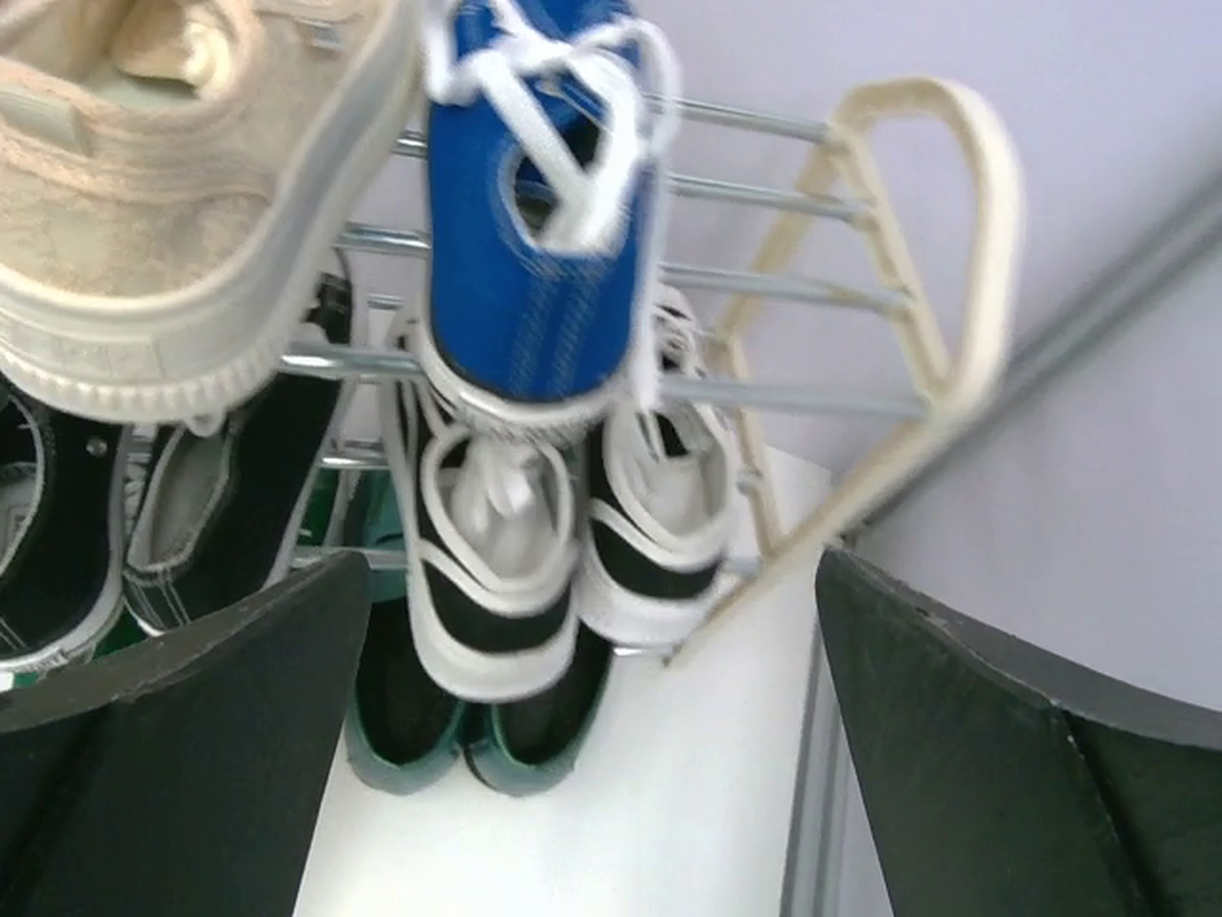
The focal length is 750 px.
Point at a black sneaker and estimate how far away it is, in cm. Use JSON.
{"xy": [226, 495], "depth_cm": 31.2}
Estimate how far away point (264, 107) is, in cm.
19.6
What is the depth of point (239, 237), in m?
0.19
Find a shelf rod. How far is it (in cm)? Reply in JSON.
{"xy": [329, 362], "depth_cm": 24.3}
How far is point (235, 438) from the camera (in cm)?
32.1
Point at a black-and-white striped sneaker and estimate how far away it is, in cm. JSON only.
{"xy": [485, 505], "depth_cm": 31.5}
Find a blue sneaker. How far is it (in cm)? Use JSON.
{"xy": [548, 142], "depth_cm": 21.8}
